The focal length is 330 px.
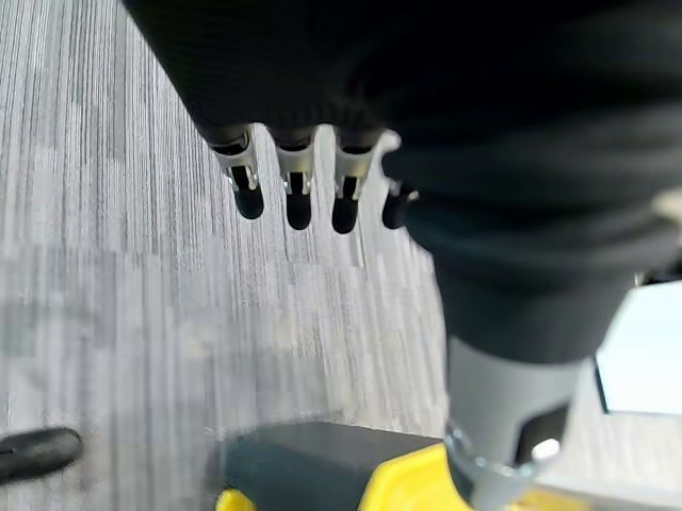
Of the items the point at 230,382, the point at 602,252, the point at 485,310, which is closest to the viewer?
the point at 602,252

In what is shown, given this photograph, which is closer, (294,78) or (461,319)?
(294,78)

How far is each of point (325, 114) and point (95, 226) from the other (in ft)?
2.13

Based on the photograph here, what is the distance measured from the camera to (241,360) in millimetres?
676

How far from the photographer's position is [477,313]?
0.368ft

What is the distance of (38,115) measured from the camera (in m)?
0.55

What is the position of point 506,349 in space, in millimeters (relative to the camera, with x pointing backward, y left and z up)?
(-115, -55, -26)

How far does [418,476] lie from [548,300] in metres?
0.37

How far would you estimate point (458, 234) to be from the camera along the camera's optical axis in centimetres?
10.0

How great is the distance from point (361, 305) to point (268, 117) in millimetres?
837

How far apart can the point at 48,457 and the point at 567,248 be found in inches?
26.49

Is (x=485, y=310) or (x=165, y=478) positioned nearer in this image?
(x=485, y=310)

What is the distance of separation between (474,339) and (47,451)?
0.63 metres

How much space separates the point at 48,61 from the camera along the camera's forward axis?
57.6 cm

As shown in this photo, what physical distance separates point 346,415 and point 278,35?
2.769ft

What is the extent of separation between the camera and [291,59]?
6.6cm

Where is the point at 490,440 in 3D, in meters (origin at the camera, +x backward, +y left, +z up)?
(-0.142, -0.061, -0.070)

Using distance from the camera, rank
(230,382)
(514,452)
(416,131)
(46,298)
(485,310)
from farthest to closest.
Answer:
(230,382) → (46,298) → (514,452) → (485,310) → (416,131)

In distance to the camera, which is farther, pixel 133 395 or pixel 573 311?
pixel 133 395

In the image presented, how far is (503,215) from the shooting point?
0.297ft

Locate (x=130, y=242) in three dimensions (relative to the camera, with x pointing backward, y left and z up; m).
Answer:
(-0.598, 0.387, 0.059)

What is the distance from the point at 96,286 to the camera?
55.4 centimetres

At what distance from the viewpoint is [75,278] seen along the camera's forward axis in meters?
0.54
